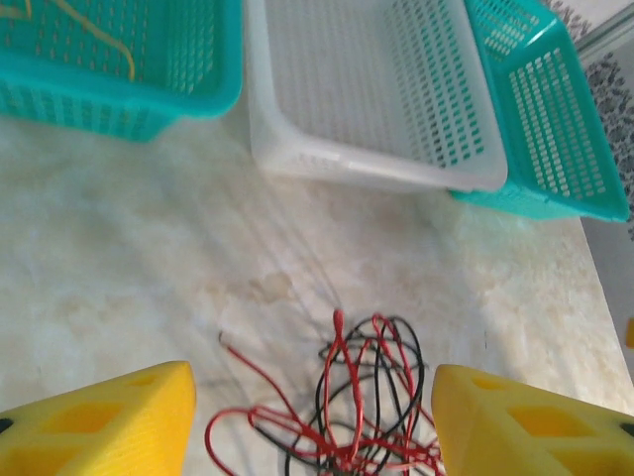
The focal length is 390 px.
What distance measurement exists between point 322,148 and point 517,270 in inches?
15.20

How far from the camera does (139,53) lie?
32.6 centimetres

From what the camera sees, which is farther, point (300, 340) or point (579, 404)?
point (300, 340)

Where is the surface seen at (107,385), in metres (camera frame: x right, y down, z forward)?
(-0.041, 0.029, 0.077)

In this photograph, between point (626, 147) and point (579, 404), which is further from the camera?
point (626, 147)

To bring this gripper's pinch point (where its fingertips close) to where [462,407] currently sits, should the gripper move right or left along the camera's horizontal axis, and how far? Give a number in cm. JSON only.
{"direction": "right", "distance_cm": 3.0}

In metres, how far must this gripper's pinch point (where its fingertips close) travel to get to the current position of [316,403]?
0.242

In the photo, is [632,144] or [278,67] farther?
[632,144]

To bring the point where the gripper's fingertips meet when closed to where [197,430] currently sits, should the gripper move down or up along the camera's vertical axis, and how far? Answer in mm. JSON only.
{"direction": "down", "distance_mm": 97}

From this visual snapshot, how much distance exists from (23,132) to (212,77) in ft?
0.467

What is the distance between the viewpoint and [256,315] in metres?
0.315

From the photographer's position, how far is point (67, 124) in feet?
0.901

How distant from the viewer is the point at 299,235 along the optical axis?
0.360 meters

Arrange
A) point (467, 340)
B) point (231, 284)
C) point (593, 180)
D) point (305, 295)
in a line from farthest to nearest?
point (593, 180), point (467, 340), point (305, 295), point (231, 284)

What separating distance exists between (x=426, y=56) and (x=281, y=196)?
0.844ft

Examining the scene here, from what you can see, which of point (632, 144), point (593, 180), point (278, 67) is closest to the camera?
point (278, 67)

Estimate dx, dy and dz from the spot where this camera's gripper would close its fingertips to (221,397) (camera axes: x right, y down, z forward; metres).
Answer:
(-0.066, 0.079, 0.189)

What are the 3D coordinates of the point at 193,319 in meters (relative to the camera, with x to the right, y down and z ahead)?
(-0.087, 0.058, 0.289)

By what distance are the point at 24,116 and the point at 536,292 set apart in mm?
590

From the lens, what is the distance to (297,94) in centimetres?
40.4

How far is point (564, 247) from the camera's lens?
0.603 meters

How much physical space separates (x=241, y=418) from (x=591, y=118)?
0.608m

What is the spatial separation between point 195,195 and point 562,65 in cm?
60.2

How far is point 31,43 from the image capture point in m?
0.286

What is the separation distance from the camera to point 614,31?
68.0 centimetres

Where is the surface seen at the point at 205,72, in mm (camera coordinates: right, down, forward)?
(-71, -113, 261)

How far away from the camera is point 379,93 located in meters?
0.473
